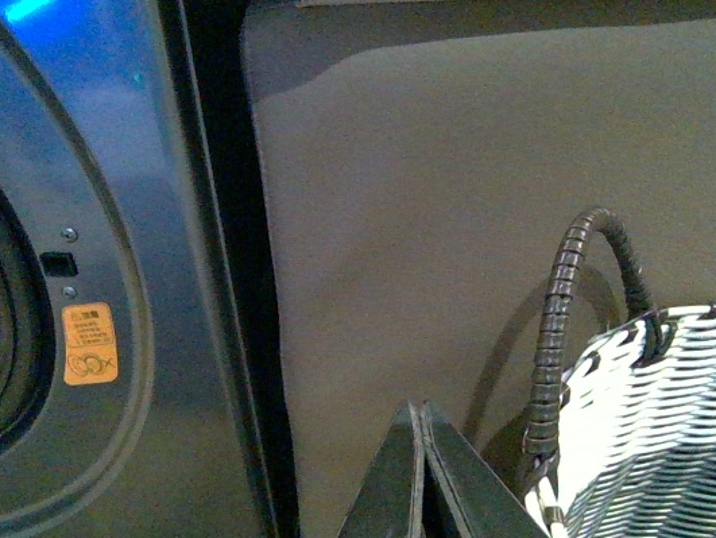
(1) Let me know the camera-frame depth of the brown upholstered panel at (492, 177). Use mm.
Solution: 286 mm
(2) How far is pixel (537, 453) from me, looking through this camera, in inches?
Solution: 7.7 in
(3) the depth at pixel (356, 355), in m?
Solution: 0.338 m
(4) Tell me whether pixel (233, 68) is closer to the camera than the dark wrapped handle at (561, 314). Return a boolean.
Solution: False
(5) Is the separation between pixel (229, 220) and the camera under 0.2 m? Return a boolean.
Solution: False
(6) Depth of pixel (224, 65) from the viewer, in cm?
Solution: 28.8 cm
